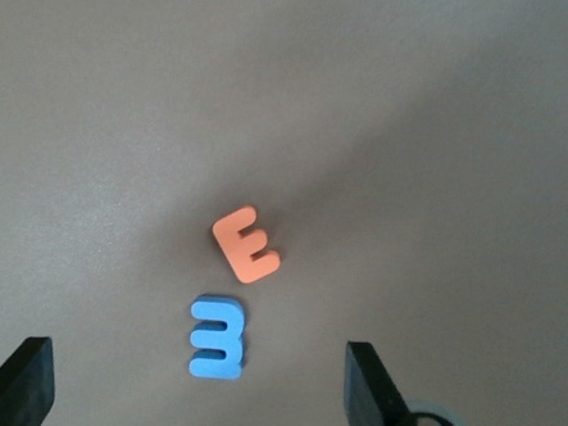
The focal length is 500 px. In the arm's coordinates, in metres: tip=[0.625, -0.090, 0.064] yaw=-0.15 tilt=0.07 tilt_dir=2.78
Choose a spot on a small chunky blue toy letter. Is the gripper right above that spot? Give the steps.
Small chunky blue toy letter: at (217, 338)
Spot straight below the gripper: (218, 303)
Offset right in the image ~ -0.001 m
Offset up in the image ~ -0.016 m
Image right, in the arm's axes = (cos(yaw), sin(yaw)) = (cos(-0.15), sin(-0.15)) = (0.989, -0.149)
Image up, in the arm's axes = (-sin(yaw), cos(yaw)) = (0.149, 0.989)
Move = offset right * image right + offset up * image up = -0.001 * (0.989, -0.149) + (-0.016) * (0.149, 0.989) = (-0.003, -0.016) m
Goal = tip + move = (0.625, -0.090) + (-0.003, -0.016) = (0.622, -0.106) m
Length of the move = sqrt((-0.003)**2 + (-0.016)**2) = 0.016 m
Lined up (within 0.02 m)? 0.016 < 0.02, so yes
